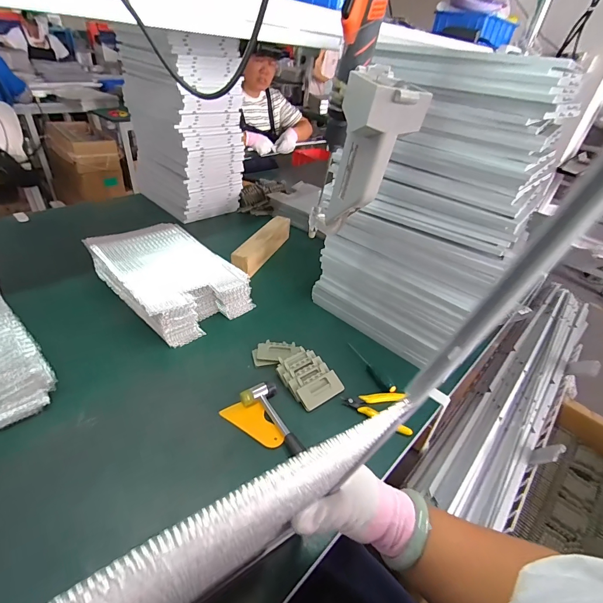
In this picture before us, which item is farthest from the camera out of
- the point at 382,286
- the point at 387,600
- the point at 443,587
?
the point at 382,286

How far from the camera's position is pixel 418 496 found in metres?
0.358

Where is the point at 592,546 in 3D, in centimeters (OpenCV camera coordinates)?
(61.2, 51.4, 72.6)

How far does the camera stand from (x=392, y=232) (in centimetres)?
60.6

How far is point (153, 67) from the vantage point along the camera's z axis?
35.07 inches

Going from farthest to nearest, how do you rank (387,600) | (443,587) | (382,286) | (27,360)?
(382,286) > (27,360) > (387,600) > (443,587)

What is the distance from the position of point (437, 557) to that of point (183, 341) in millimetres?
526

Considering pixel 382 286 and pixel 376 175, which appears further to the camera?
pixel 382 286

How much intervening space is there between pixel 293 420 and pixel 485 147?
0.494 metres

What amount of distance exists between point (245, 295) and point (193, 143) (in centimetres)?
53.4

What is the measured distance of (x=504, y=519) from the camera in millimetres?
627

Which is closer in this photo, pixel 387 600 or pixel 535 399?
pixel 387 600

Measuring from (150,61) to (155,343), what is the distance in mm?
739

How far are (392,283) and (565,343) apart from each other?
0.751 meters

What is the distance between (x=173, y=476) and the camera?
48.5cm

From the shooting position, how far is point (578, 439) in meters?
0.888

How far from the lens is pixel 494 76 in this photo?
470 millimetres

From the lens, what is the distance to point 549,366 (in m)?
0.926

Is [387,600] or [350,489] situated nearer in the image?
[350,489]

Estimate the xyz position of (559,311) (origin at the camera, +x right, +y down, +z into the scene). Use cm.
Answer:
(84.9, 3.2, 113.6)

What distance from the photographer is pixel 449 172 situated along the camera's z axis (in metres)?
0.540

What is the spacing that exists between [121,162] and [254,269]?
1857 millimetres

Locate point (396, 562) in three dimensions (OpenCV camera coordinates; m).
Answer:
(0.091, 0.251, 0.331)
